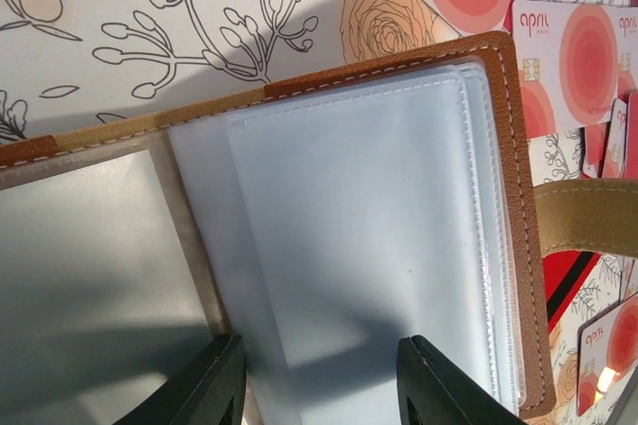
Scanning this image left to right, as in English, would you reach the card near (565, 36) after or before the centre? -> after
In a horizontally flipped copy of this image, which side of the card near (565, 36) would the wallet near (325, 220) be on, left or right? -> right
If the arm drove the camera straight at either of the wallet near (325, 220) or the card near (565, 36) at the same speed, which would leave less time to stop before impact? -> the wallet
